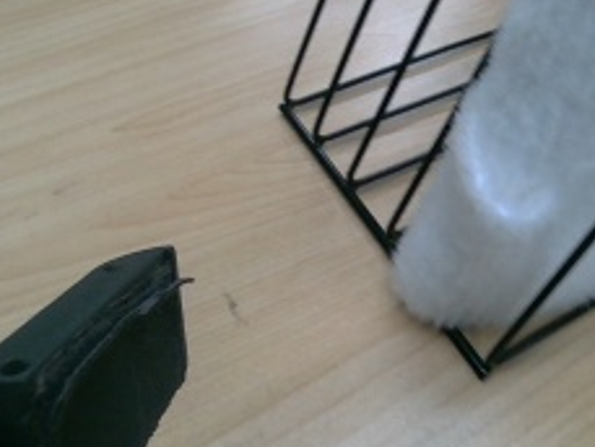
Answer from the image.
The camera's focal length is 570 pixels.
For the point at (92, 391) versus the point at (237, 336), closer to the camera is the point at (92, 391).
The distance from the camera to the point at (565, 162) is 150 millimeters.
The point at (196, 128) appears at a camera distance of 277 millimeters.
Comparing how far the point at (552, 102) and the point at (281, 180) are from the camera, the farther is the point at (281, 180).
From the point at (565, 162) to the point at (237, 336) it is 125 millimeters.
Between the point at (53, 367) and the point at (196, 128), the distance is 221 millimeters.
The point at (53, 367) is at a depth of 65 millimeters.
